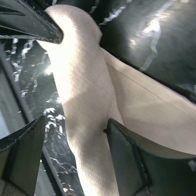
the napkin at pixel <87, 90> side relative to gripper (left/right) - Right.
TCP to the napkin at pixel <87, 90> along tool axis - 1.2 centimetres.
